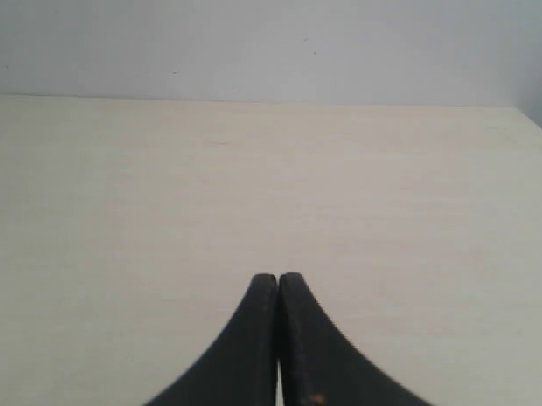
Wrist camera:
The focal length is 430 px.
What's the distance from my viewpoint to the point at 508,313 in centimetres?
34.9 centimetres
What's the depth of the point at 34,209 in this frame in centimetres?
43.3 centimetres
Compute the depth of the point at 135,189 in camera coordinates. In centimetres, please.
46.7 centimetres
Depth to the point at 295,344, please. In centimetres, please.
8.3 centimetres
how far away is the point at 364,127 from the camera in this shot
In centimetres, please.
61.6 centimetres
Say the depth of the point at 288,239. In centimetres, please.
40.8 centimetres
